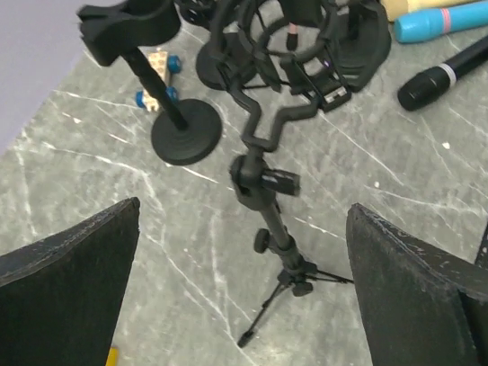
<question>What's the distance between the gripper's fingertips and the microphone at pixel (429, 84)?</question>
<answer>The gap is 440mm.</answer>
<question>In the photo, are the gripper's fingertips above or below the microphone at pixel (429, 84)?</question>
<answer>The gripper's fingertips appear below the microphone at pixel (429, 84) in the photo.</answer>
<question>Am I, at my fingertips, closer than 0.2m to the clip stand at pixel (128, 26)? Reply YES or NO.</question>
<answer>NO</answer>
